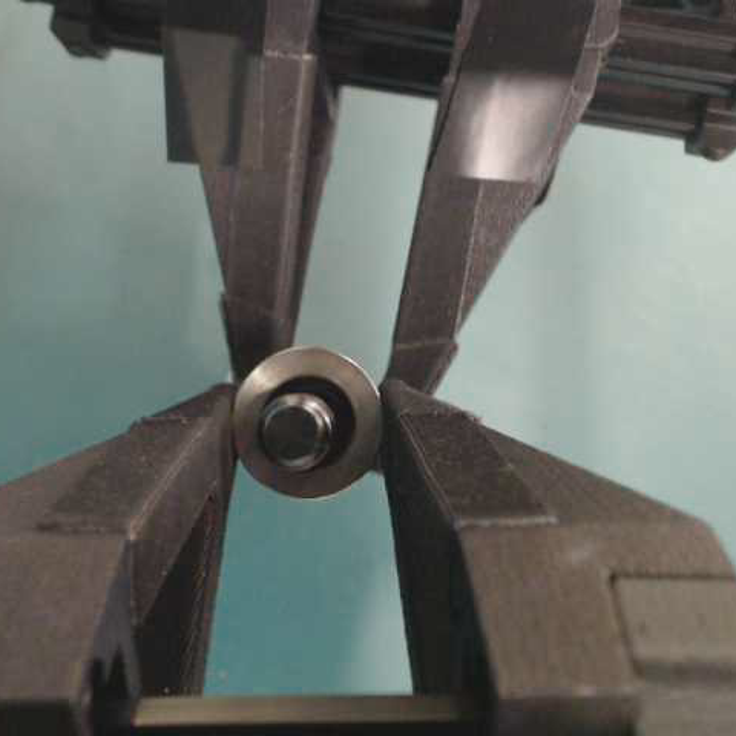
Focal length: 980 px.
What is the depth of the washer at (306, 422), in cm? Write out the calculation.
True size ≈ 2.3 cm
Edges: (306, 347), (306, 497)
Size in the image = 497 - 347 = 150 px
Distance = focal length * true size / size in the image = 980 * 2.3 / 150 = 15.0 cm
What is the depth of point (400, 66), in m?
0.153
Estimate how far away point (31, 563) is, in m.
0.078
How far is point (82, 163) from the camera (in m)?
0.270
